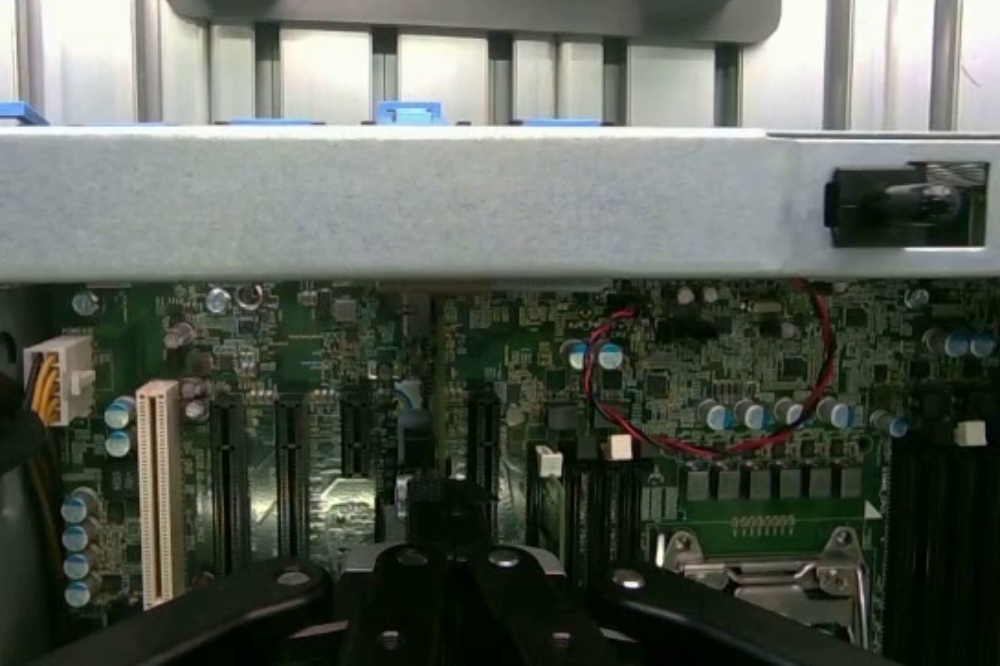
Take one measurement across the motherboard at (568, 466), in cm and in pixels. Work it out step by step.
Real size ~ 27.3 cm
Endpoints: (61, 466), (890, 466)
Size in pixels = 890 - 61 = 829 px
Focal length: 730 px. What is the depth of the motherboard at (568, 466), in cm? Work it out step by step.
Distance = focal length * real size / size in pixels = 730 * 27.3 / 829 = 24.0 cm
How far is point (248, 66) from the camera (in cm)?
24.6
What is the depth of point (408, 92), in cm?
24.8
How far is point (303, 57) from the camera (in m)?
0.247
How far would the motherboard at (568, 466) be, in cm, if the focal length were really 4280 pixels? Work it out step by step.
Distance = focal length * real size / size in pixels = 4280 * 27.3 / 829 = 140.9 cm
